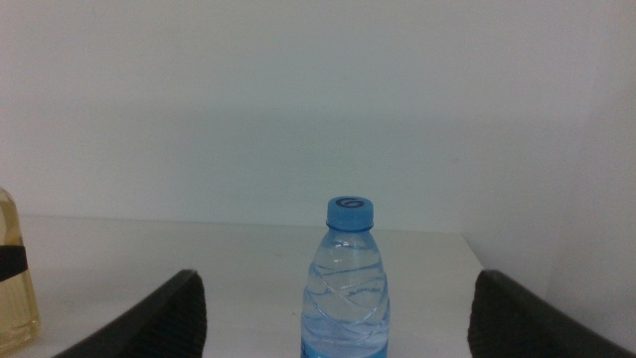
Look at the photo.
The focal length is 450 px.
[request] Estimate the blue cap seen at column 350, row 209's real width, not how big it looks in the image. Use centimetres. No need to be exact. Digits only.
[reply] 3
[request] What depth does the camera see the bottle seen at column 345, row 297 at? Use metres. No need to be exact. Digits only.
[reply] 0.30
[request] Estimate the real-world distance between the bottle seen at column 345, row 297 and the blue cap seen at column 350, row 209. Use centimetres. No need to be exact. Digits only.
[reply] 6
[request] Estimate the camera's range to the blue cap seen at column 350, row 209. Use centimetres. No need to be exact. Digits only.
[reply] 30
